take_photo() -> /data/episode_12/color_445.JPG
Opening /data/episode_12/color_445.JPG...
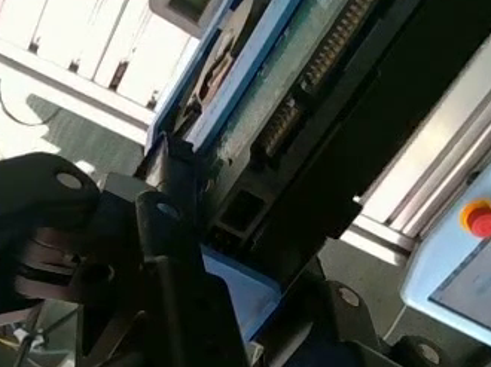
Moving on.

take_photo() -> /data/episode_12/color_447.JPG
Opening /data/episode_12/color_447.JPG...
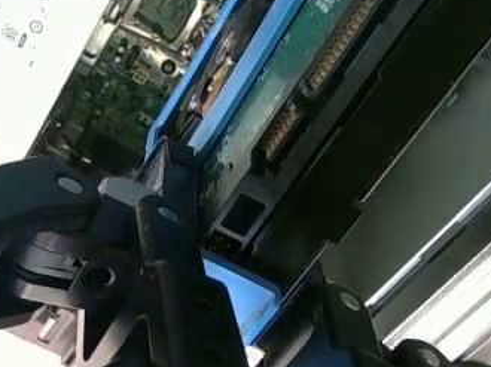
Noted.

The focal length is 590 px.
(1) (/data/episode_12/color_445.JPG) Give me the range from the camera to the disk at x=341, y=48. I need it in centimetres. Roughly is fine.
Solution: About 12 cm.
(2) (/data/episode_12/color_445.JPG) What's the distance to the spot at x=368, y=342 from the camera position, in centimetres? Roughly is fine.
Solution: The depth is 12 cm.
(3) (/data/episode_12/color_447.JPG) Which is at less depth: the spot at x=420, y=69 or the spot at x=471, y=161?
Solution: I'd say the spot at x=420, y=69.
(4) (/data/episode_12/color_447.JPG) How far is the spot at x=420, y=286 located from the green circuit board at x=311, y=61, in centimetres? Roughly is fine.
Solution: It's about 29 cm.
